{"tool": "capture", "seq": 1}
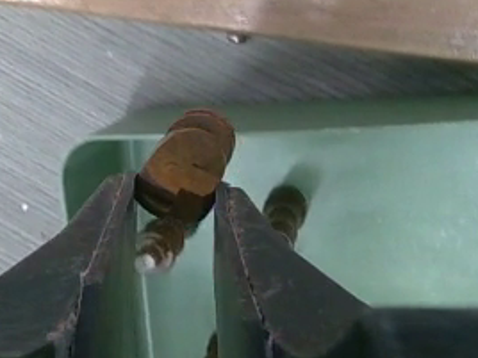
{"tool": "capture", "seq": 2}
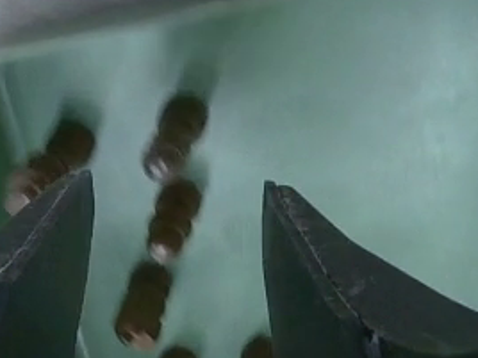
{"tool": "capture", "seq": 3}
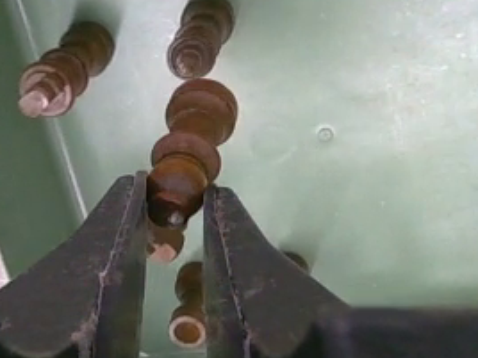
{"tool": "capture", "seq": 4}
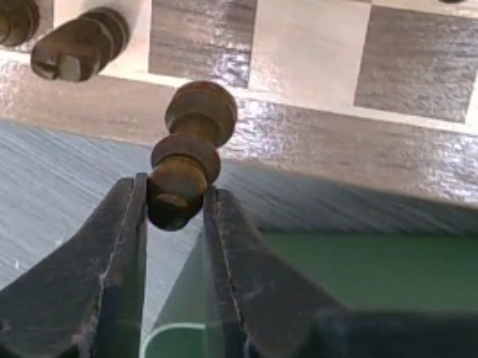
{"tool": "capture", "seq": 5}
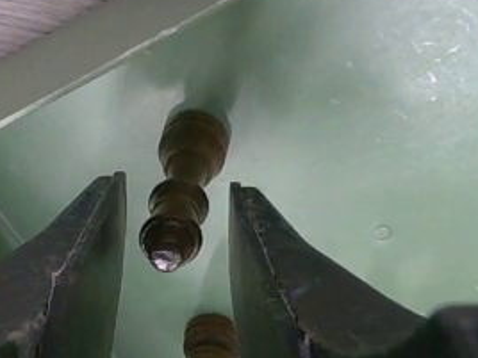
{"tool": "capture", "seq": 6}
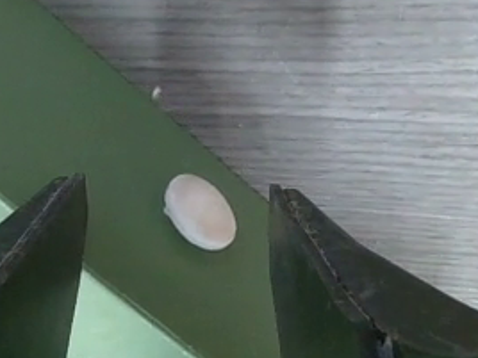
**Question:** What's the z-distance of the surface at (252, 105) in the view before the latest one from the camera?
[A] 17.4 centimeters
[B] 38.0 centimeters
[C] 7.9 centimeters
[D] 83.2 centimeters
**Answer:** A

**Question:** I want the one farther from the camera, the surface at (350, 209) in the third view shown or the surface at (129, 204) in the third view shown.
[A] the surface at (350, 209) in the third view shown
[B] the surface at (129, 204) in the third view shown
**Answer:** A

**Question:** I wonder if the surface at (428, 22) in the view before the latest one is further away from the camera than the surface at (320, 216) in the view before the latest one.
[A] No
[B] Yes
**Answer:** A

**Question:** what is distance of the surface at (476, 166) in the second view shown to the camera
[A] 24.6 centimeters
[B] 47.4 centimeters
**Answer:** A

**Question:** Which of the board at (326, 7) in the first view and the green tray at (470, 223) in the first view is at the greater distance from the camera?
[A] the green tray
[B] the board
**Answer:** A

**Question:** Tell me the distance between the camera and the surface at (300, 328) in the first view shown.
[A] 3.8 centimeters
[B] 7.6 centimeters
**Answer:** B

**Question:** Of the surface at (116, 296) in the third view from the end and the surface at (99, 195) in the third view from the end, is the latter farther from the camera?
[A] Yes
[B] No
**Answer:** A

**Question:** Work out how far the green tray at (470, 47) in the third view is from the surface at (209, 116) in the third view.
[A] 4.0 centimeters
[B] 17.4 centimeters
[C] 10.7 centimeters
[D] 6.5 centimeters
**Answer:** C

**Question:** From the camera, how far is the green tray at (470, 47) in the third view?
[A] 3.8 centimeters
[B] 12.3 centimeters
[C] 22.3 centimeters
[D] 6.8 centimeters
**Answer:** C

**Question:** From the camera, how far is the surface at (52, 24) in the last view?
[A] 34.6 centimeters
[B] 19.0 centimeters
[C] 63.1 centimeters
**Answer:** B

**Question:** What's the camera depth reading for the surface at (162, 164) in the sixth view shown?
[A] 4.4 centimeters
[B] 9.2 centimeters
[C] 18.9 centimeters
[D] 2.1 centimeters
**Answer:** C

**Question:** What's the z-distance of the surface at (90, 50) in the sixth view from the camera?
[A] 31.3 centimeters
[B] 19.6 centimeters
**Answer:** B

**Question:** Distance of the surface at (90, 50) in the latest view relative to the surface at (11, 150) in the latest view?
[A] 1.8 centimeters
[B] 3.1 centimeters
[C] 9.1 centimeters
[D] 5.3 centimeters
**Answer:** D

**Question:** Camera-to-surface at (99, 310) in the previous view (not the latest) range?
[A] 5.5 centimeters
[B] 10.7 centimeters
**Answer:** B

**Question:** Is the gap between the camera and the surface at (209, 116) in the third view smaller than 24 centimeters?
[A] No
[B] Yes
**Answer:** B

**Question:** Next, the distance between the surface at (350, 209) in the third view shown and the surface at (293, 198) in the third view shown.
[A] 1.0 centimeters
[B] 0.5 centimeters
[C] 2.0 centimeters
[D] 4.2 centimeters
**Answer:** C

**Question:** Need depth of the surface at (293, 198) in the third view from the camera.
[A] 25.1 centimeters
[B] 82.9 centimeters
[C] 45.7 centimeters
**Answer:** A

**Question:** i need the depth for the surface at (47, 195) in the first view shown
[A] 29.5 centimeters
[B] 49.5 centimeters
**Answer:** A

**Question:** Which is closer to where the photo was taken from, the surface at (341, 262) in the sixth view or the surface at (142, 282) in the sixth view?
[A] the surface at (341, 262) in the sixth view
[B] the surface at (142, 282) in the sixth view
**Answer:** A

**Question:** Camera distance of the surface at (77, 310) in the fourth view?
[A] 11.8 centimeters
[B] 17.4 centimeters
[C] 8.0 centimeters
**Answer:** C

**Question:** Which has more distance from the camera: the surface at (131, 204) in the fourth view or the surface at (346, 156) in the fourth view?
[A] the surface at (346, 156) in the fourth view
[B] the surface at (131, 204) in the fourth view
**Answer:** A

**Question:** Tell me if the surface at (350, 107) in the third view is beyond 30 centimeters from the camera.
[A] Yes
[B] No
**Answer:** B

